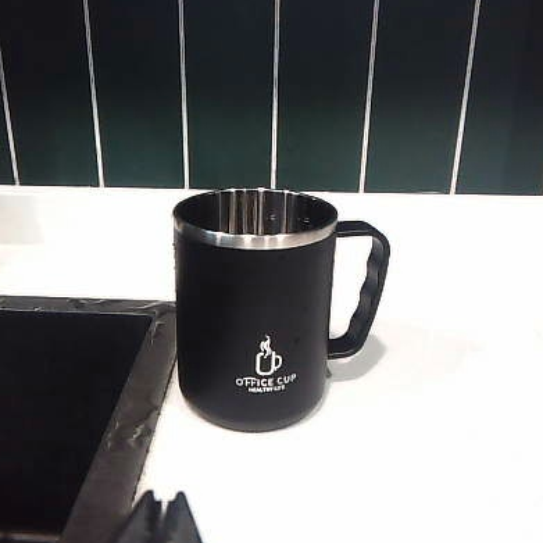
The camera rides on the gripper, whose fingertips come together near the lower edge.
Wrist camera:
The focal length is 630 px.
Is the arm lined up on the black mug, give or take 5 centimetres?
no

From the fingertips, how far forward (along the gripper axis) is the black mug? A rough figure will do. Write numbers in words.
eighteen centimetres

